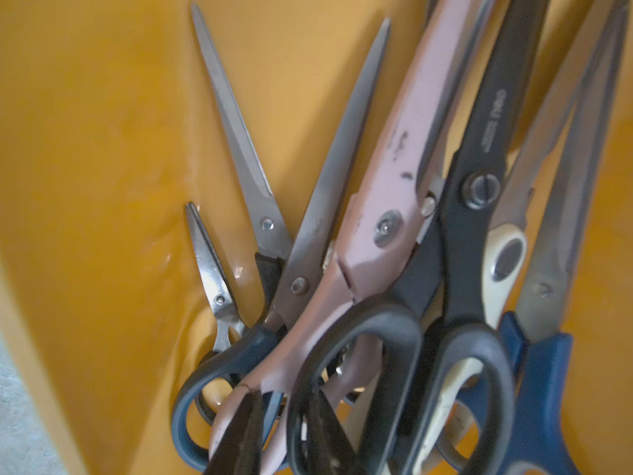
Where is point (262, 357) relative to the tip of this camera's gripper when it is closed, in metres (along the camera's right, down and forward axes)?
(-0.011, -0.010, 0.007)

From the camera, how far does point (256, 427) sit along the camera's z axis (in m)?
0.075

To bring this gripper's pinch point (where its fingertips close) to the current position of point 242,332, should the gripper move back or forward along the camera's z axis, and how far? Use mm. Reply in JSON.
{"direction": "forward", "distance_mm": 22}

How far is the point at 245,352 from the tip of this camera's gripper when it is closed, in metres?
0.022

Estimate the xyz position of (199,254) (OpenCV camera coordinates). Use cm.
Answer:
(-4.6, 0.6, 9.9)

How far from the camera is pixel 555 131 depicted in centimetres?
9.6

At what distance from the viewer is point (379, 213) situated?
0.080 m

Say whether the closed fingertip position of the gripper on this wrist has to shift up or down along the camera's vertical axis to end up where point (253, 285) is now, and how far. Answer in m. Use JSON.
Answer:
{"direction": "up", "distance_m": 0.035}

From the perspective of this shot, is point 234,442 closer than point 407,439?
Yes

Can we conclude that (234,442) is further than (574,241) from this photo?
No

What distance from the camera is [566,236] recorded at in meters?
0.101

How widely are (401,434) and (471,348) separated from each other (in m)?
0.036

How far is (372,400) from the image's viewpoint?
0.091 m

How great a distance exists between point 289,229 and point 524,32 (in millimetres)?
85

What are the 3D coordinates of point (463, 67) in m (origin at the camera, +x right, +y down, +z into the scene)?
(0.038, -0.042, 0.077)

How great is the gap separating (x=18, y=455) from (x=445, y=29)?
11.74 inches

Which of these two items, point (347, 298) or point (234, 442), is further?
point (347, 298)

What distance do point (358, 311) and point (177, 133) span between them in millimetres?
78

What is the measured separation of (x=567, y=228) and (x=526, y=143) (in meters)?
0.031

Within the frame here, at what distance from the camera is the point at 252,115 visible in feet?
0.285

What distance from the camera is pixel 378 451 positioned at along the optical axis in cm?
9.0

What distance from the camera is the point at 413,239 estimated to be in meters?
0.085

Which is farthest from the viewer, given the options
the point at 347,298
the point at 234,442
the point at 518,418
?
the point at 518,418

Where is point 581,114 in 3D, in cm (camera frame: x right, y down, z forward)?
(8.3, -3.6, 9.6)

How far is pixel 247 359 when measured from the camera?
99 mm

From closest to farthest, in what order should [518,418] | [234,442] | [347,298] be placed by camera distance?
[234,442]
[347,298]
[518,418]
